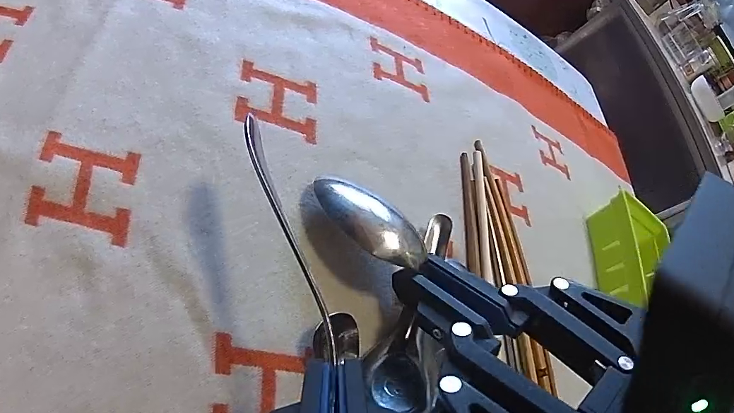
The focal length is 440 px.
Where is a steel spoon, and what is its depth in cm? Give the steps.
Location: (375, 224)
Edge pixels: (321, 177), (420, 264)
Apparent span = sqrt((420 - 321)^2 + (264 - 177)^2) = 132 px
True span ≈ 6.2 cm
Distance from the camera = focal length * true span / apparent span = 440 * 6.2 / 132 = 20.7 cm
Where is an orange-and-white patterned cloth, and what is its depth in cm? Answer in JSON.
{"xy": [61, 297], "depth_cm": 14.1}
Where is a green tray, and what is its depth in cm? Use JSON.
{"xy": [630, 240], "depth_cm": 30.1}
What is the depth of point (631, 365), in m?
0.137
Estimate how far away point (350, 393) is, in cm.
10.2
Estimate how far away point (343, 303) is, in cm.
20.0
